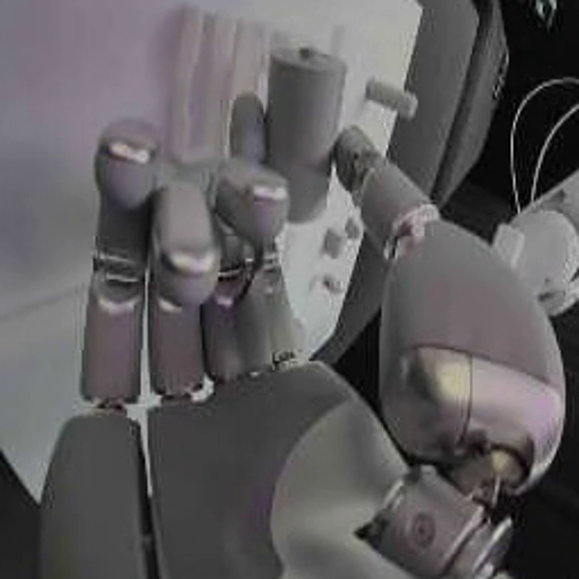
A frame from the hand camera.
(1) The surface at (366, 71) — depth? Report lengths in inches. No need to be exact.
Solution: Approximately 9 inches.
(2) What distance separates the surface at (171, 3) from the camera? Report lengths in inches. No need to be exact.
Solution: Approximately 4 inches.
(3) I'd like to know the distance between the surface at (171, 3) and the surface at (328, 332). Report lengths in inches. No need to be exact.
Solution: Approximately 16 inches.
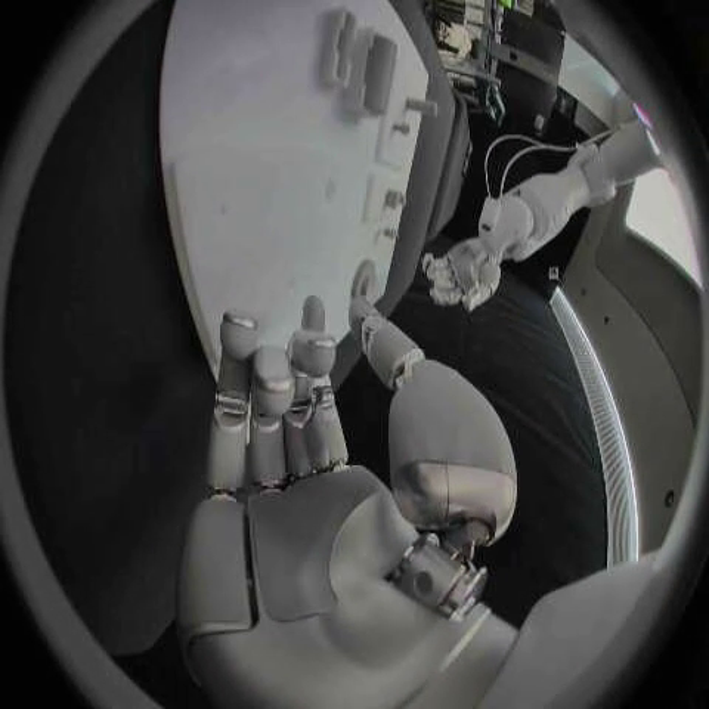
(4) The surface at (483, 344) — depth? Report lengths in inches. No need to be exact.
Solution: Approximately 46 inches.
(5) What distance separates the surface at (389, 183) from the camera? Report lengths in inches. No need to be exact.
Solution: Approximately 10 inches.
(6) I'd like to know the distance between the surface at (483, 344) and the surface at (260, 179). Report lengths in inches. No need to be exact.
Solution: Approximately 56 inches.
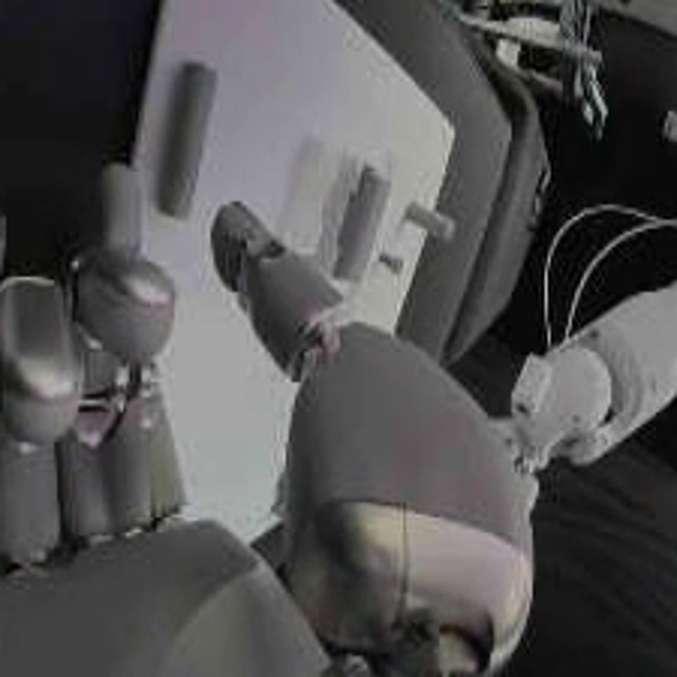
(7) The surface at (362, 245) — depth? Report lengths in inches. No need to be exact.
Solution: Approximately 11 inches.
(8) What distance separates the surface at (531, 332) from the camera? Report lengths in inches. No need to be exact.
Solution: Approximately 120 inches.
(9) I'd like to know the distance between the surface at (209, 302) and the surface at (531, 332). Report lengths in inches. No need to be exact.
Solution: Approximately 127 inches.
